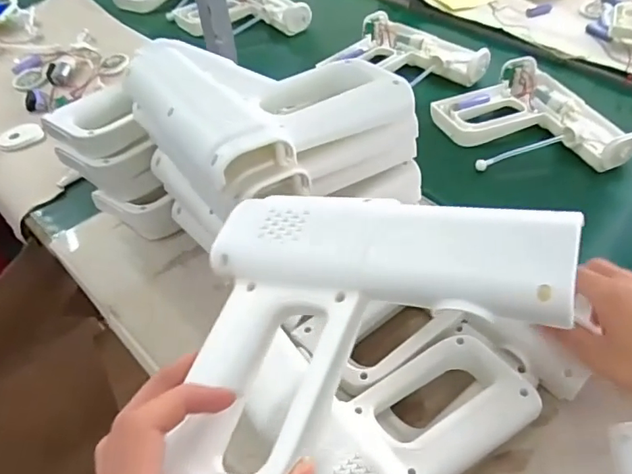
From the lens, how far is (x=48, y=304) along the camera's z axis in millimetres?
957

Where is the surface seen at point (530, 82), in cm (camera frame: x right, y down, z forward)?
(31.1, -22.3, 73.1)

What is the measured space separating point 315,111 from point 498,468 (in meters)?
0.311

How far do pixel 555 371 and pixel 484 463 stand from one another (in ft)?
0.298

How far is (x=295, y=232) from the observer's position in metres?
0.305

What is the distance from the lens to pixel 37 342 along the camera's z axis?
0.990 m

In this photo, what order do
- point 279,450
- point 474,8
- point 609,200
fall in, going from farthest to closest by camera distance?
point 474,8 > point 609,200 > point 279,450

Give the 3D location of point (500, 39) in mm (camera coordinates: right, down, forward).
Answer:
(308, -331, 850)

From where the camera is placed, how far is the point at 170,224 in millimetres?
563

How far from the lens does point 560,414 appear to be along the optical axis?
1.370 feet

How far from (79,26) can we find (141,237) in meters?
0.602

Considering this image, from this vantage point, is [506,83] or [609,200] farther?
[506,83]

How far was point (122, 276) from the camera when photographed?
55.9 centimetres

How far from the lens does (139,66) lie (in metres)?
0.479

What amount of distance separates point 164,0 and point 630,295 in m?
1.039

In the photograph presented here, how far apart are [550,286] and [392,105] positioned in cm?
23.6

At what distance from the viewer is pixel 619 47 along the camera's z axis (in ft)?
2.608

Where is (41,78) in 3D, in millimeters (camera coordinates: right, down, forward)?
(-430, -250, 859)

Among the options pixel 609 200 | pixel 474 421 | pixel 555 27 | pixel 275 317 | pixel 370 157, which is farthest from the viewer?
pixel 555 27

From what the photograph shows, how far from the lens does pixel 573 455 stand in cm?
39.1

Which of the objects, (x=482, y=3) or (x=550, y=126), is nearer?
(x=550, y=126)

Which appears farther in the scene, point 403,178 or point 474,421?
point 403,178

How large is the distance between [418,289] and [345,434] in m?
0.149
